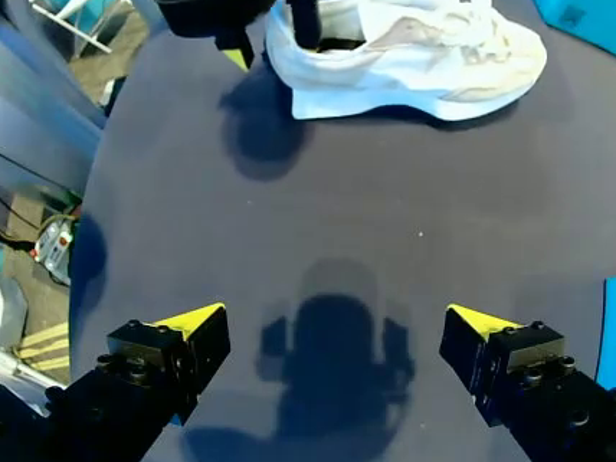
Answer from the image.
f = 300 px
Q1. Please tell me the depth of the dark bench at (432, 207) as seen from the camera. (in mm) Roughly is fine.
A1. Roughly 265 mm.

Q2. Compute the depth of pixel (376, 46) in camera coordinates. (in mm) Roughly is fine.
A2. I'd say 204 mm.

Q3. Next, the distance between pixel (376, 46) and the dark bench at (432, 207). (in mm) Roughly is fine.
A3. Looks like 154 mm.

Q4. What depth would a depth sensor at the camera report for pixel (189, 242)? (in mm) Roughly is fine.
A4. It's roughly 287 mm from the lens.

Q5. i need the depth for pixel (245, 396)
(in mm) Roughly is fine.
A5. Pixel (245, 396) sits about 254 mm away.

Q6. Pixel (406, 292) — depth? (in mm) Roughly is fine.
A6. 255 mm.

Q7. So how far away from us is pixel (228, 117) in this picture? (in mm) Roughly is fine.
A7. Estimated at 308 mm.

